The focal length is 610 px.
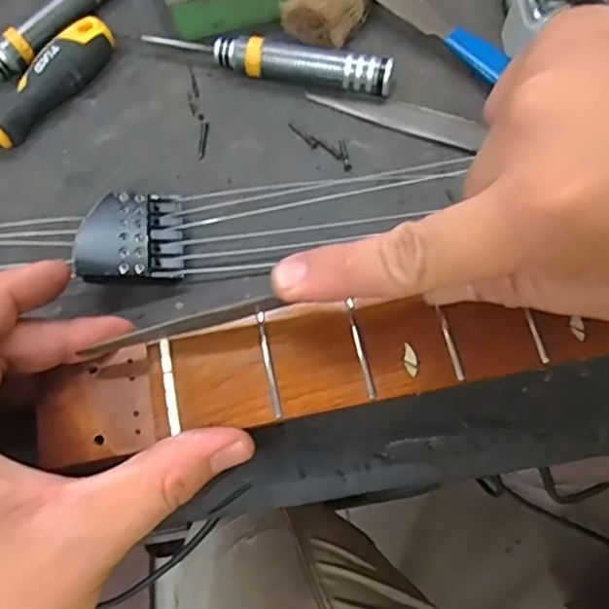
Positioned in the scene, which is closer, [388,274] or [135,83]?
[388,274]

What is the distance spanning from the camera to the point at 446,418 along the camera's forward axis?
245mm

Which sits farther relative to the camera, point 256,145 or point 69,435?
point 256,145

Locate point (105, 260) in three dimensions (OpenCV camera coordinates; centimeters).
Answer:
(-8.4, -1.9, 25.6)

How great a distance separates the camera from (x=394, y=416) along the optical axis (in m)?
0.246

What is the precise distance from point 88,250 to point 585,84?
0.194 m

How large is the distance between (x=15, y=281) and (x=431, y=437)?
0.548 feet

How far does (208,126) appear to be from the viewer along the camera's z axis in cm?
30.2

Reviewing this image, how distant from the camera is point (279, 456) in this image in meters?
0.243

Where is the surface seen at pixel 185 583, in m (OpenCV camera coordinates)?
(-0.096, 0.225, 0.491)

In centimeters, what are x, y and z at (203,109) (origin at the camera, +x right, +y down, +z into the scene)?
(-5.1, -9.8, 30.7)

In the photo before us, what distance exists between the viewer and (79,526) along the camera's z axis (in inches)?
7.57

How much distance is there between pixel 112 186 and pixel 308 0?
0.435ft

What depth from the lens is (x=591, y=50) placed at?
17.3 cm

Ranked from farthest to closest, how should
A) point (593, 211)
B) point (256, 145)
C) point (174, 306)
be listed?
point (256, 145) → point (174, 306) → point (593, 211)

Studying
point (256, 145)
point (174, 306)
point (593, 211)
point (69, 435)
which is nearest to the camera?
point (593, 211)

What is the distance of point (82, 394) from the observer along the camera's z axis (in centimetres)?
23.5

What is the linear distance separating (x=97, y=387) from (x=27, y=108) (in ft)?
0.493

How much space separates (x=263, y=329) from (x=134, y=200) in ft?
0.299

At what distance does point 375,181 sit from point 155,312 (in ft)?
0.381

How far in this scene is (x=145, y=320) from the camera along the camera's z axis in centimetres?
26.7

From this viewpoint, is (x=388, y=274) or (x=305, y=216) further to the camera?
(x=305, y=216)

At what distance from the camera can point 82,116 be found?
307 millimetres
